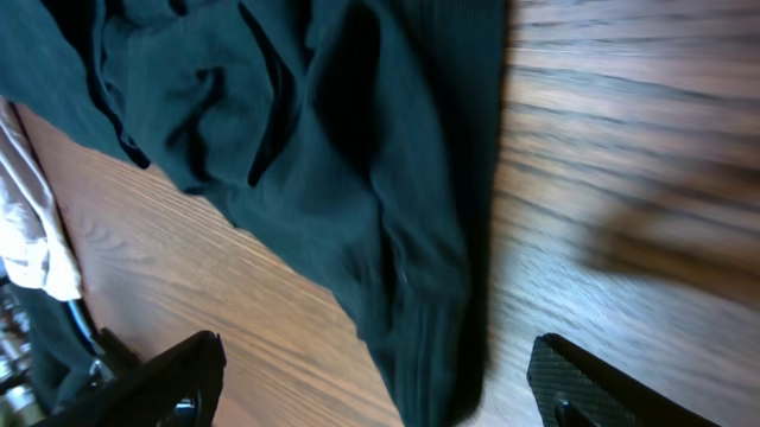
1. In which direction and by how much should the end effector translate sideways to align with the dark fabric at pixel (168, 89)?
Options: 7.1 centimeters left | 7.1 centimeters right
7.1 centimeters left
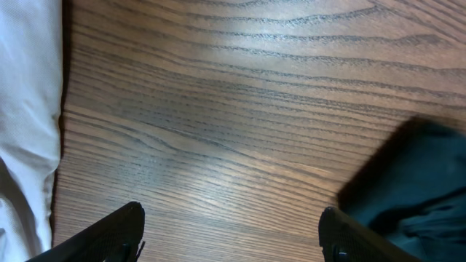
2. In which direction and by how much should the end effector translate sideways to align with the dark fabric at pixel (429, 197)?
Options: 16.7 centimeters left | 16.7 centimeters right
16.7 centimeters right
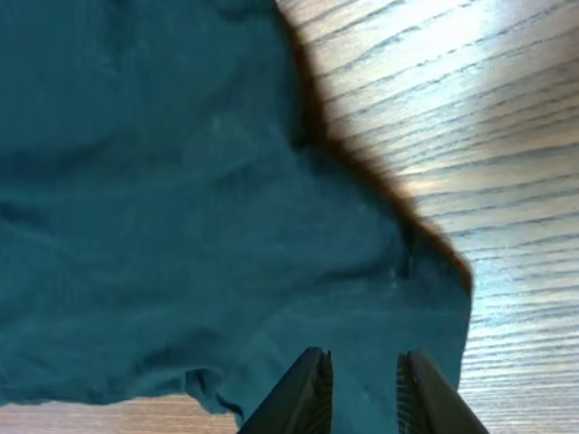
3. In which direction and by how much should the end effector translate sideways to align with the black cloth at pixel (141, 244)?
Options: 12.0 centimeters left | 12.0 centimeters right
12.0 centimeters left
